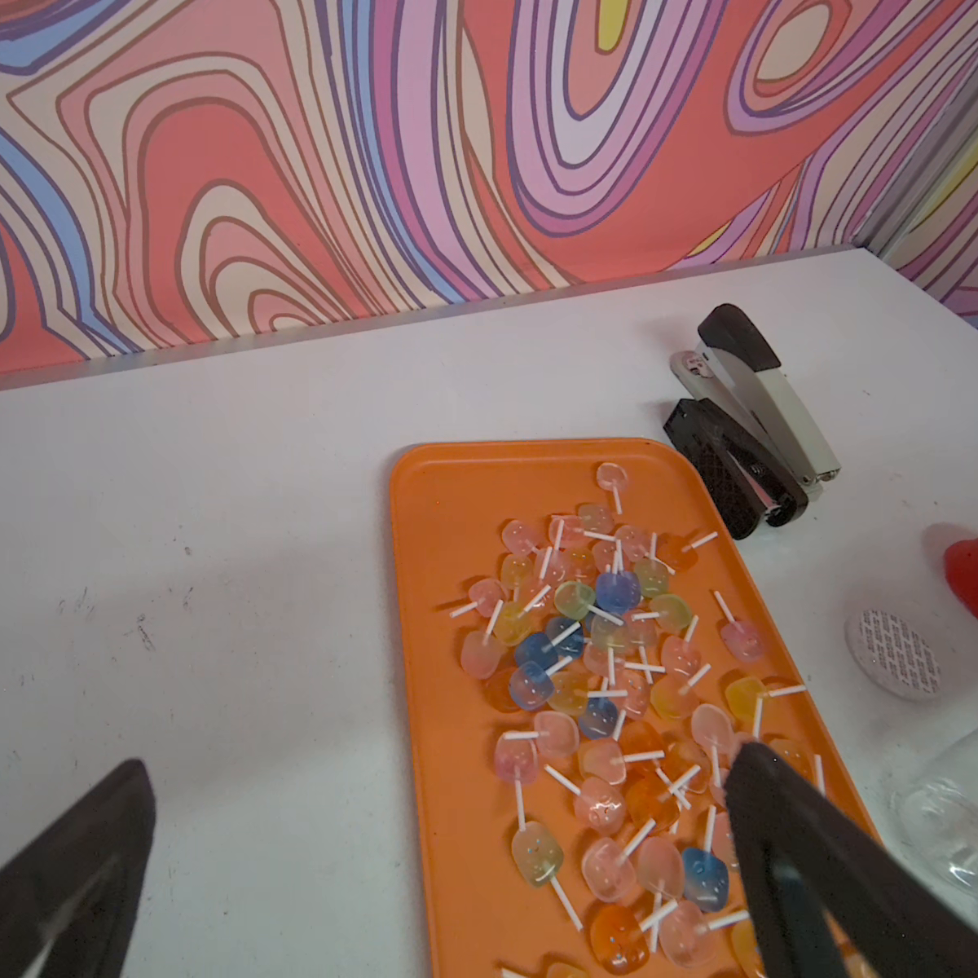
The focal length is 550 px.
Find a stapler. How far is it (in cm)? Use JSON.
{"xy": [747, 433], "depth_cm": 40.0}
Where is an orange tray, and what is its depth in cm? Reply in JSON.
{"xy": [459, 486], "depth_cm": 37.5}
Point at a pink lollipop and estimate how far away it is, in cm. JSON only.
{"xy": [742, 640], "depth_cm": 32.5}
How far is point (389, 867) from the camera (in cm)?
24.9
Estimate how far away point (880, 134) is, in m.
0.579
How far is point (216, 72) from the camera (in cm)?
34.3
